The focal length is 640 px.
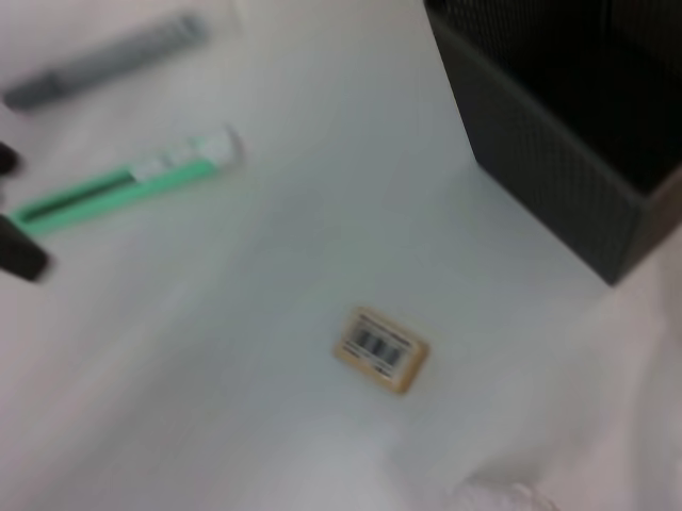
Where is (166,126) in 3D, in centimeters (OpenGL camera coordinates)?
(-8.7, 6.3, -31.0)

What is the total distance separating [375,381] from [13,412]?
0.175 m

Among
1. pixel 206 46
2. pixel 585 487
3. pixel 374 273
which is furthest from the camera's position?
pixel 206 46

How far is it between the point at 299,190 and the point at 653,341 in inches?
5.95

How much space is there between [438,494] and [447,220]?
0.104 metres

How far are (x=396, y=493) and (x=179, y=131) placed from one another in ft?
0.620

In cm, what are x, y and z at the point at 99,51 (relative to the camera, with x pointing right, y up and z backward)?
(-12.4, 10.2, -32.3)

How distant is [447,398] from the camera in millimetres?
246

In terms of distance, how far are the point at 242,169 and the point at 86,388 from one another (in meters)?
0.121

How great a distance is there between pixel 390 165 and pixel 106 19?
179mm

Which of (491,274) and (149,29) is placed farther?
(149,29)

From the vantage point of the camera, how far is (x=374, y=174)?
273 mm

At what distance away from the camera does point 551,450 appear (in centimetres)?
23.2

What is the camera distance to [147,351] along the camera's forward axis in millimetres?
288

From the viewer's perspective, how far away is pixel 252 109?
0.977 ft

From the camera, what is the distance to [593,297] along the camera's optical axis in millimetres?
238

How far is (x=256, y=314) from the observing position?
0.276 m

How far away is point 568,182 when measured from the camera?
173 millimetres

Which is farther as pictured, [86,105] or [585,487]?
[86,105]

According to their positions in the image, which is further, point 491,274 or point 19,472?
point 19,472

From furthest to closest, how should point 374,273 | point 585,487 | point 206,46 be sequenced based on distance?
point 206,46, point 374,273, point 585,487

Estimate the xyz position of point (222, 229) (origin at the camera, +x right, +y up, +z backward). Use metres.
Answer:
(-0.057, 0.012, -0.290)

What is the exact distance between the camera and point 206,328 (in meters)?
0.282
